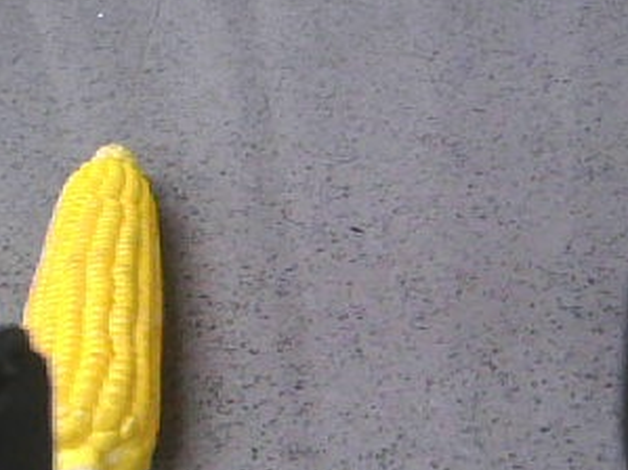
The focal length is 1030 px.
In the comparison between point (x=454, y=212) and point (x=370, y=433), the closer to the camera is point (x=370, y=433).
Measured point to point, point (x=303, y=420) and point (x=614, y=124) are 21.9 centimeters apart.
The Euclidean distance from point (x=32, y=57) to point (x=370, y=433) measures 34.2 centimeters.
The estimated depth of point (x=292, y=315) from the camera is 41.3 centimeters.
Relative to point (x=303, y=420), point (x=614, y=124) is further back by 11.5 centimeters.
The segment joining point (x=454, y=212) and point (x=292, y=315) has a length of 8.8 centimeters.
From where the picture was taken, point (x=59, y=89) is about 56.7 centimeters away.
